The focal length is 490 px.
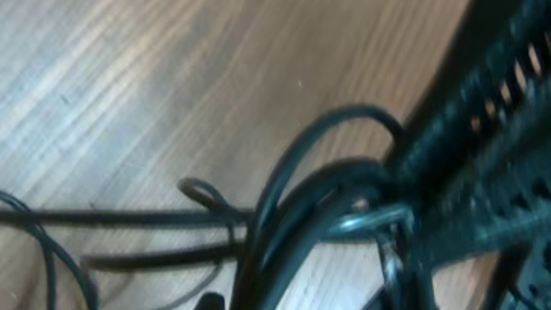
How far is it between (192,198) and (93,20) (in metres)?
0.131

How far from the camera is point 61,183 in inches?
11.44

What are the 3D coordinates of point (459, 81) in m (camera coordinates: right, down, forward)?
(0.038, -0.016, 0.106)

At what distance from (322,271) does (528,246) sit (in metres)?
0.178

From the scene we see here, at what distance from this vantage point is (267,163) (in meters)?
0.347

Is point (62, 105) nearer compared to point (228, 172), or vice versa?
point (62, 105)

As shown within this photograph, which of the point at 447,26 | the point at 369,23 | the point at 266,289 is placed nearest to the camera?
the point at 266,289

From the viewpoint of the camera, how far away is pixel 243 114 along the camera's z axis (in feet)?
1.127

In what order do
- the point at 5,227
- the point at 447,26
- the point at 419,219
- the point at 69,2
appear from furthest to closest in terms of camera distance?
the point at 447,26 → the point at 69,2 → the point at 5,227 → the point at 419,219

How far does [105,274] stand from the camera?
0.296 metres

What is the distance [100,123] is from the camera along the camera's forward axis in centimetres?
30.3

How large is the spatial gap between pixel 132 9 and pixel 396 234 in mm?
265

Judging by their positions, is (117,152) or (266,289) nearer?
(266,289)

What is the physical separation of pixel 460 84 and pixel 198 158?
9.44 inches

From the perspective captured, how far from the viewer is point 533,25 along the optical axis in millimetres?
102

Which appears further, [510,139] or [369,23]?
[369,23]

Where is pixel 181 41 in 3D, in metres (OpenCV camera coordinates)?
(-0.064, -0.077, 0.330)

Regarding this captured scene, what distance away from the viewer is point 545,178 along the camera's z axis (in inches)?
4.04

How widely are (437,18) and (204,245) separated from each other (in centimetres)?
27.2

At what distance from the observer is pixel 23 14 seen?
0.290 meters

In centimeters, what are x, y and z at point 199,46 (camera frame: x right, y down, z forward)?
(-5.2, -7.5, 33.5)

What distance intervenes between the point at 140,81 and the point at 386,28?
203 millimetres

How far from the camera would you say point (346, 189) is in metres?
0.103
